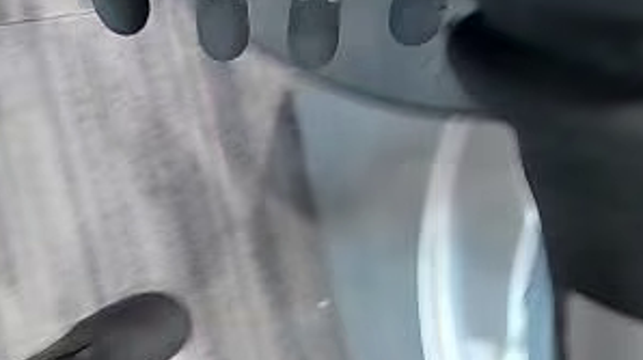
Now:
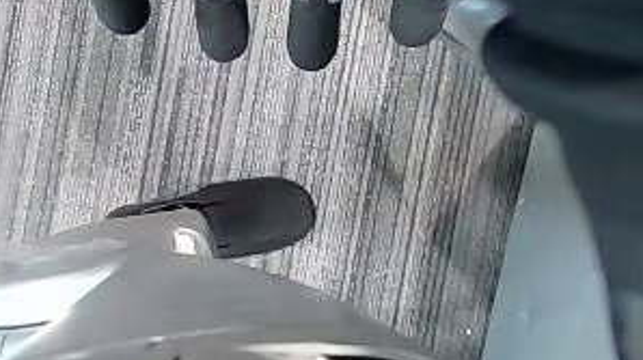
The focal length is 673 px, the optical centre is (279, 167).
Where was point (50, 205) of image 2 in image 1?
out of view
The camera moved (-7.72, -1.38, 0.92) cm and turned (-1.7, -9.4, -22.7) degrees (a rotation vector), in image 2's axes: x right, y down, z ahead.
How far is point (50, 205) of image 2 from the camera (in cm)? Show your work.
Same point in image 1: out of view, so can't triangulate
Estimated depth ≈ 56.2 cm
